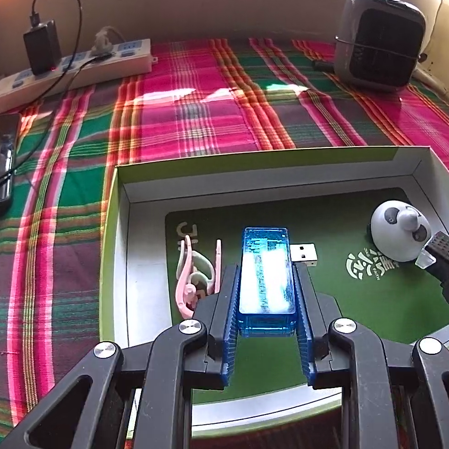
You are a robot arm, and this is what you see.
Input: Planning a pinch grasp on the blue USB stick located at (267, 304): how wide is it, in millimeters?
Output: 20 millimetres
Input: Which is closer to the camera if you compare the blue USB stick located at (267, 304) and the box located at (326, 192)?
Options: the box | the blue USB stick
Output: the blue USB stick
Input: I'd like to know the distance between the blue USB stick located at (267, 304) and the box located at (326, 192).
Options: 126 millimetres | 63 millimetres
Output: 126 millimetres
